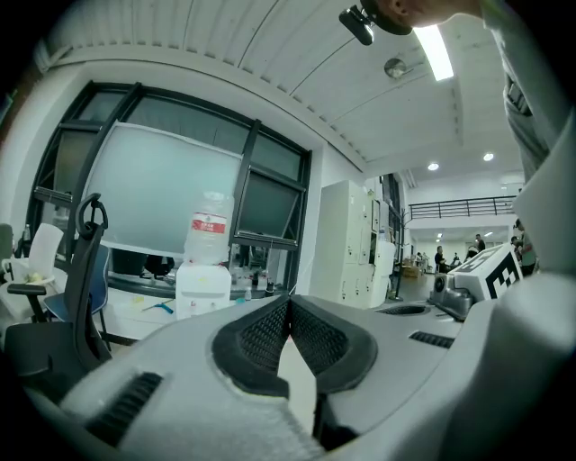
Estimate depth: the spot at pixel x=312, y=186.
1.85 m
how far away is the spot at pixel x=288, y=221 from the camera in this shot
1.98 m
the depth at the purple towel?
No purple towel visible
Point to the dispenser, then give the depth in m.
x=203, y=289, 0.63 m
